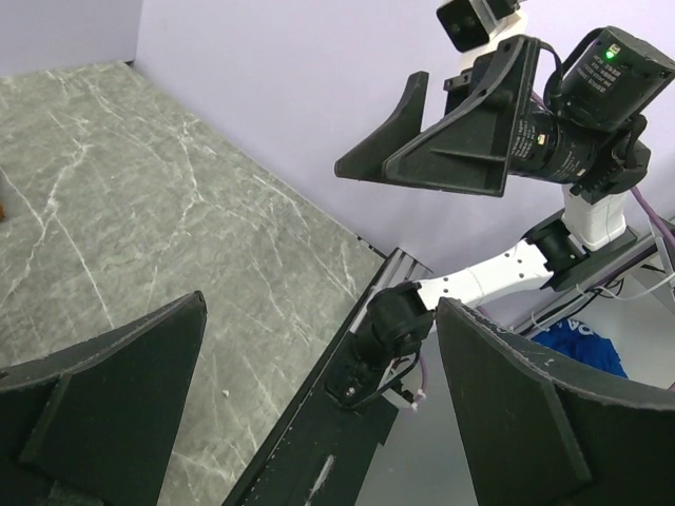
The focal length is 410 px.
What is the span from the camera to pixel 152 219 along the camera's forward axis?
0.634 metres

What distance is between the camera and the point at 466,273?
1.853 feet

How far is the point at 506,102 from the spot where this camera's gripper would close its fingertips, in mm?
196

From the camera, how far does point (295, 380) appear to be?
0.569 metres

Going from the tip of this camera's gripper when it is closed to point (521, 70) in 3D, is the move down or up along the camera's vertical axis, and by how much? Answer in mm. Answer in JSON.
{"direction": "up", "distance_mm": 133}

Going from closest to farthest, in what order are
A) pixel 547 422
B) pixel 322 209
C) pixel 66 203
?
pixel 547 422
pixel 66 203
pixel 322 209

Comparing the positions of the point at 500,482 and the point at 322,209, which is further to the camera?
the point at 322,209

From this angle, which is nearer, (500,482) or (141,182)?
(500,482)

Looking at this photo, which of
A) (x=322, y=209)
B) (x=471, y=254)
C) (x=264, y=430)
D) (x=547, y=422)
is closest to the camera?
(x=547, y=422)

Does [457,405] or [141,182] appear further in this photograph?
[141,182]

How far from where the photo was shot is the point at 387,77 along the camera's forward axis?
0.704m

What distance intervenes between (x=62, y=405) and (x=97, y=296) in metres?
0.511

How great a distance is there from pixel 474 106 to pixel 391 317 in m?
0.332

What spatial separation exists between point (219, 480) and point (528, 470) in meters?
0.453

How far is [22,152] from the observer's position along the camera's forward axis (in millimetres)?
604

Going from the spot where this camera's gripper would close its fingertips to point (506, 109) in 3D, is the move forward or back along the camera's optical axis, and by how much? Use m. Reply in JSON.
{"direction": "forward", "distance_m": 0.112}

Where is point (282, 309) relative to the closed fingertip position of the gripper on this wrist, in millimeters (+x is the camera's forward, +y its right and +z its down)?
(487, -77, 65)

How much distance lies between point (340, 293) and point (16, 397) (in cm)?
65.8

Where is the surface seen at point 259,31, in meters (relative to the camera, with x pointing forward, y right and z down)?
(0.756, -0.141, -0.415)

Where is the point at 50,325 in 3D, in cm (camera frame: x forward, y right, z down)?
(46.9, -32.9, 8.0)

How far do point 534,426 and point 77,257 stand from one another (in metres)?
0.597

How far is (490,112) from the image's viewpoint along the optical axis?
265 mm

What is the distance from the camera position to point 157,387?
0.365ft

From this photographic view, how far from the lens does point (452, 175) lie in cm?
26.7

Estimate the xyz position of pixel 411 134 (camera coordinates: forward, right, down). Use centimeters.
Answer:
(35.7, 6.6, -10.5)

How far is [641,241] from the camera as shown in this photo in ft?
2.066

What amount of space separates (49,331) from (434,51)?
0.663 meters
